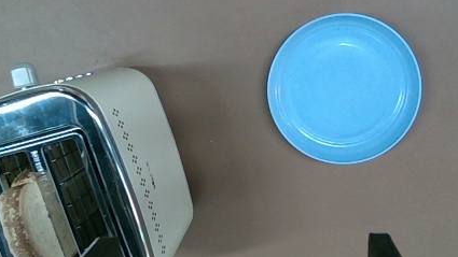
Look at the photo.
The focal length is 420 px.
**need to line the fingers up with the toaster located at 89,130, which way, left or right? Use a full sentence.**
In the photo, the toaster located at 89,130 is found to the left of the gripper.

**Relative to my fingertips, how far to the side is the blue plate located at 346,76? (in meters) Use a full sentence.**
The horizontal offset in the image from the tool tip to the blue plate located at 346,76 is 0.106 meters right.

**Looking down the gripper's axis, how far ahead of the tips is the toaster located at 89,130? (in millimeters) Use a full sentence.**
The toaster located at 89,130 lies ahead of the gripper tips, along the gripper axis, by 236 millimeters.

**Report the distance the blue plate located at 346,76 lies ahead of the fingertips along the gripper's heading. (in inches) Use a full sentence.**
In the pointing direction, the distance still to close between the jaws and the blue plate located at 346,76 is 15.6 inches.

